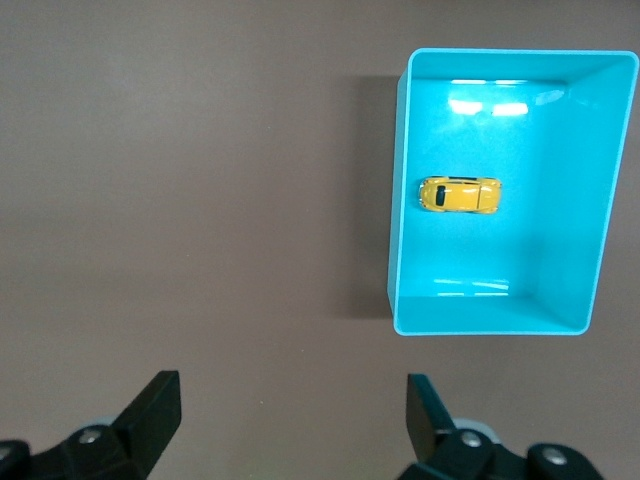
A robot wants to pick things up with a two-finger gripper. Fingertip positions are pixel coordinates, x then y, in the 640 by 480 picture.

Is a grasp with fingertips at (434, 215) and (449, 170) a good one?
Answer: Yes

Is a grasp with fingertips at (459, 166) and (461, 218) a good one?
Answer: Yes

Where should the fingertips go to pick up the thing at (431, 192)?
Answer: [[454, 215], [460, 169]]

